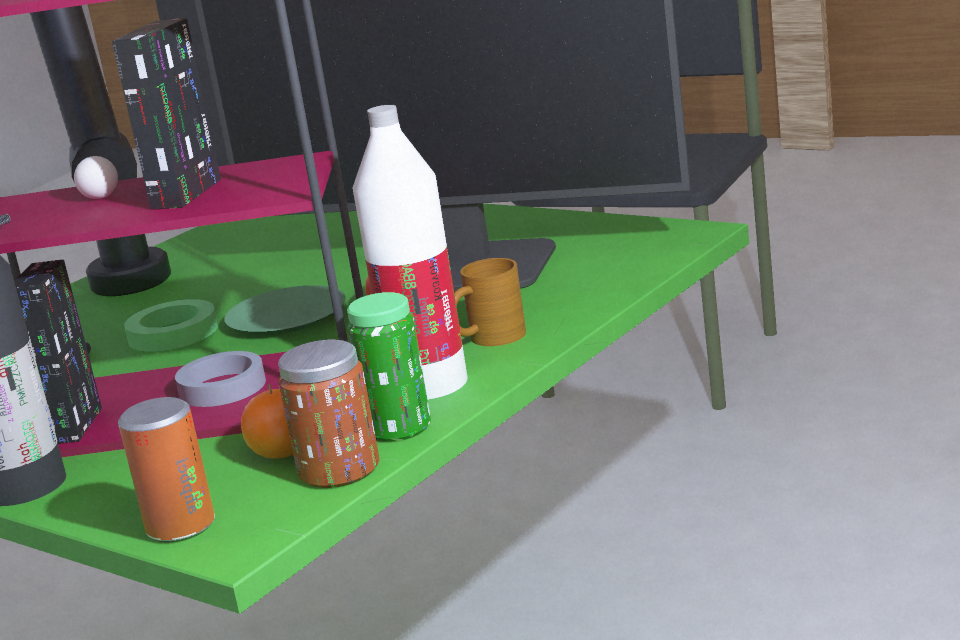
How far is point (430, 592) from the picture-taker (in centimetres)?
255.2

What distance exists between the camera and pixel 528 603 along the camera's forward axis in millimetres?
2476

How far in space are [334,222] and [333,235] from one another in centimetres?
6.6

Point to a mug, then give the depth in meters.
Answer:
(492, 302), 1.719 meters

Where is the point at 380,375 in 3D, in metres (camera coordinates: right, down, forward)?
(-0.099, 0.055, 1.506)

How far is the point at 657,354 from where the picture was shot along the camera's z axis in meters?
3.353

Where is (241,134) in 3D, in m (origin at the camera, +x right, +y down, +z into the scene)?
(-0.316, -0.246, 2.004)

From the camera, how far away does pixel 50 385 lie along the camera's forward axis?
63.12 inches

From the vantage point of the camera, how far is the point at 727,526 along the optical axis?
2615 mm

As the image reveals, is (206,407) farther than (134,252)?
No

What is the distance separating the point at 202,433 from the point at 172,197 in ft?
0.832

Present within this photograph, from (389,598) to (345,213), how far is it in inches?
40.12

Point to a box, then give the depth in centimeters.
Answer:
[167,112], 153.8 centimeters

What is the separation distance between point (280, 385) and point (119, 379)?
415mm

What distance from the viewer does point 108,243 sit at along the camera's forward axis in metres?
2.102

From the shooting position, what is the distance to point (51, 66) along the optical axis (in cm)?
201.6

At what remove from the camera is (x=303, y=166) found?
1652mm

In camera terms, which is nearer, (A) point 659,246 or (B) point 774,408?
(A) point 659,246

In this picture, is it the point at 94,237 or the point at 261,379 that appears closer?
the point at 94,237
